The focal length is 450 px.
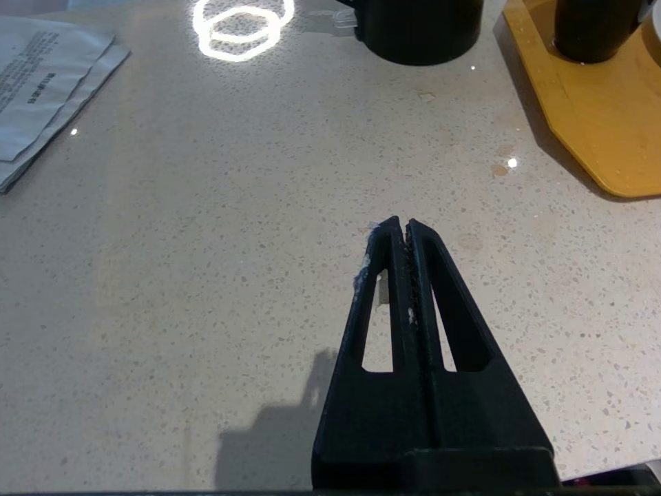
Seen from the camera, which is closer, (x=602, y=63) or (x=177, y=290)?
(x=177, y=290)

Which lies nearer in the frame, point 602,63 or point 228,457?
point 228,457

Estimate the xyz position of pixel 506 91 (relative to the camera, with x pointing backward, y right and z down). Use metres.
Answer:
(-0.445, 0.181, -0.161)

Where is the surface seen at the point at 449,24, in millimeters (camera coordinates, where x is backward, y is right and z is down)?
(-438, 119, -223)

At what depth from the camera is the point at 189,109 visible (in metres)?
0.48

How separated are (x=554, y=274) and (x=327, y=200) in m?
0.20

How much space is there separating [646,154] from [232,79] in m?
0.42

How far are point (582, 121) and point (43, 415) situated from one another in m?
0.52

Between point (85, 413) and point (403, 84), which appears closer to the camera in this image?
point (85, 413)

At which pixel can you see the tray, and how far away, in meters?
[644, 138], 0.395 meters

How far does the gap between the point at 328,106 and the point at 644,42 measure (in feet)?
1.14

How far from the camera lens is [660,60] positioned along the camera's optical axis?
0.44 meters

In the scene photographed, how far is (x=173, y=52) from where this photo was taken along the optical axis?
532 millimetres

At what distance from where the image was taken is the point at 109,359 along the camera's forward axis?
0.36 metres

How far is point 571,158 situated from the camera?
396 mm

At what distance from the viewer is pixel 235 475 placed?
0.30 meters

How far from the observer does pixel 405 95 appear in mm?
458

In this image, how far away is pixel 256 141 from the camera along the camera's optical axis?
1.473 feet
